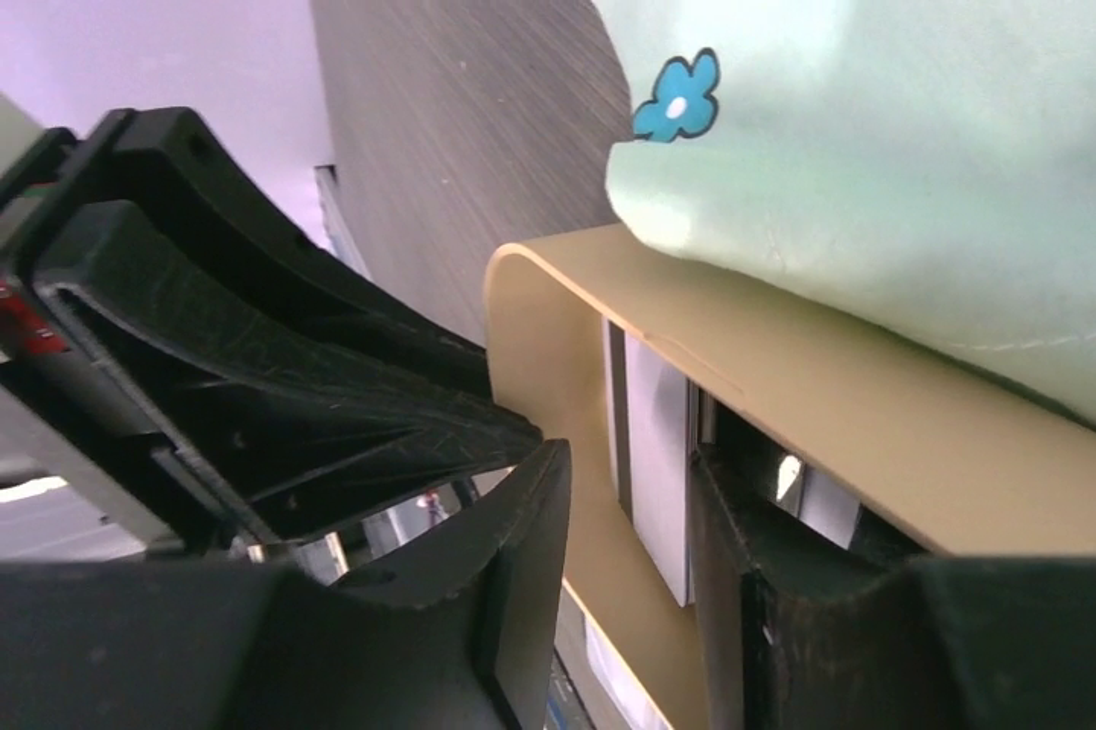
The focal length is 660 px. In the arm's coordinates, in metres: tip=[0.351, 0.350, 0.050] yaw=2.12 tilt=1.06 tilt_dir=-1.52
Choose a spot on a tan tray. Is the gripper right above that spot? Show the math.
Tan tray: pixel (997, 479)
Spot straight below the gripper: (740, 412)
Gap right in the image ≈ 0.074 m
Gap up in the image ≈ 0.032 m, after correcting for the viewing angle (in raw pixels, the point is below the landing spot)
Image right, in the arm's axes = (cos(yaw), sin(yaw)) = (cos(2.12), sin(2.12)) = (-0.522, 0.853)
Image up, in the arm's axes = (-sin(yaw), cos(yaw)) = (-0.853, -0.522)
Move = gap right × image right + gap up × image up = 0.074 × (-0.522, 0.853) + 0.032 × (-0.853, -0.522) = (-0.066, 0.046) m
New position = tip + move = (0.351, 0.350) + (-0.066, 0.046) = (0.285, 0.396) m
Length of the move = √((-0.066)² + 0.046²) = 0.080 m
Lined up (within 0.02 m)? 0.080 ≥ 0.02, so no
